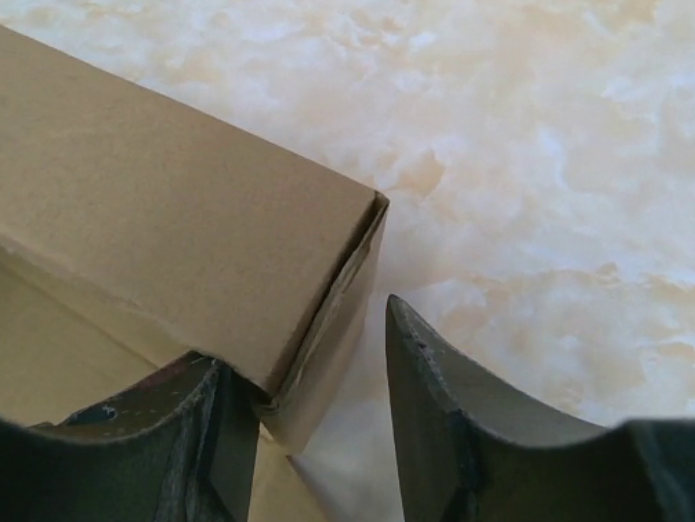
the point at (448, 142) distance to camera - 218 mm
the point at (636, 229) distance to camera - 205 mm
the point at (347, 198) distance to camera - 119 mm
the point at (296, 254) distance to camera - 112 mm
the point at (79, 369) distance to camera - 193 mm
the point at (351, 441) distance to camera - 186 mm
the point at (98, 316) distance from viewpoint - 195 mm
